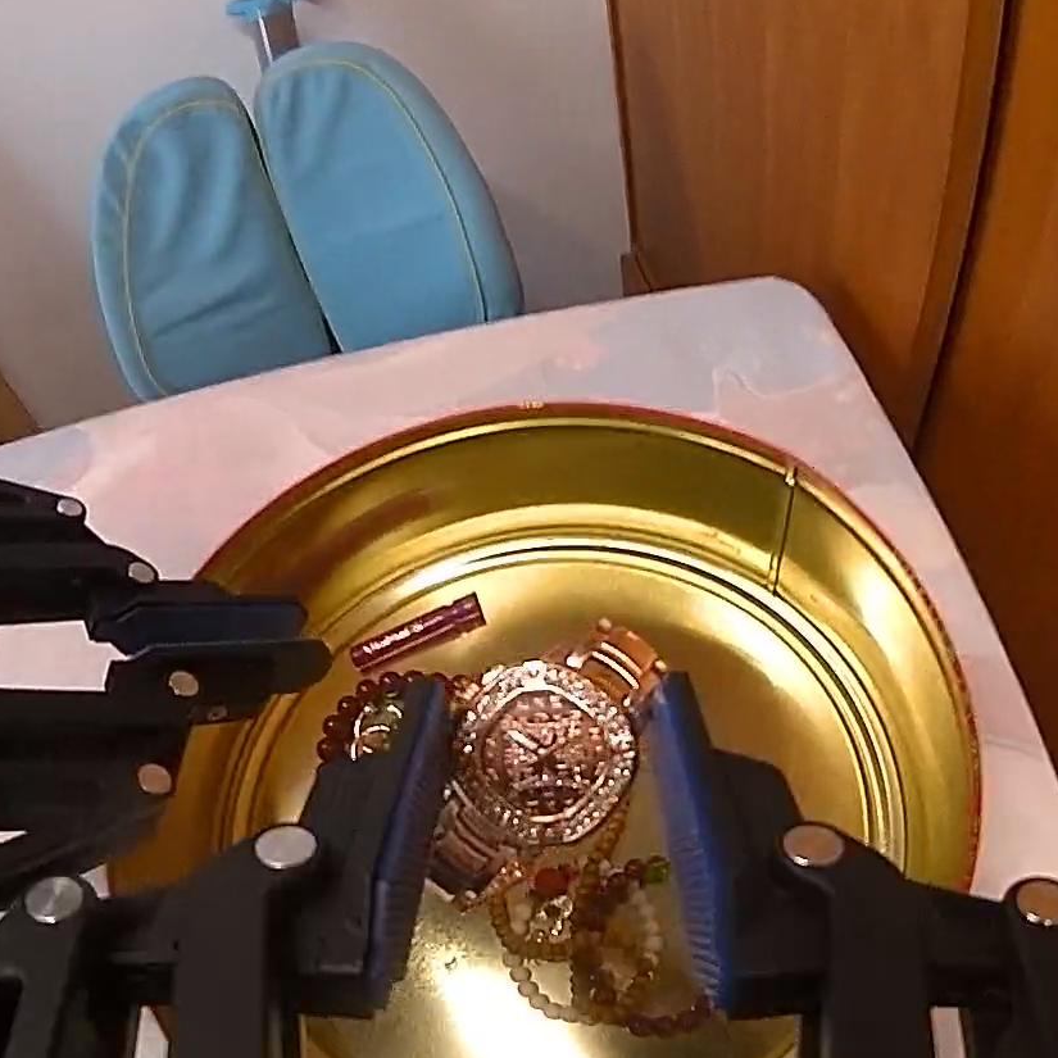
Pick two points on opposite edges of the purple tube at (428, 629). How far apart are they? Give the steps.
Physical size: about 5.9 cm
Opposite edges: (351, 662), (481, 608)
Apparent size = sqrt((481 - 351)^2 + (662 - 608)^2) = 141 px
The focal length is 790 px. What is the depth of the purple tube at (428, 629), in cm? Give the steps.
Depth = focal length * physical size / apparent size = 790 * 5.9 / 141 = 33.1 cm
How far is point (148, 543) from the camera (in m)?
0.386
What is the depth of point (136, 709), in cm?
14.1
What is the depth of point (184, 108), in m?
0.627
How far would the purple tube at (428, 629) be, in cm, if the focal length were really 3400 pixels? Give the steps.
Depth = focal length * physical size / apparent size = 3400 * 5.9 / 141 = 142.3 cm
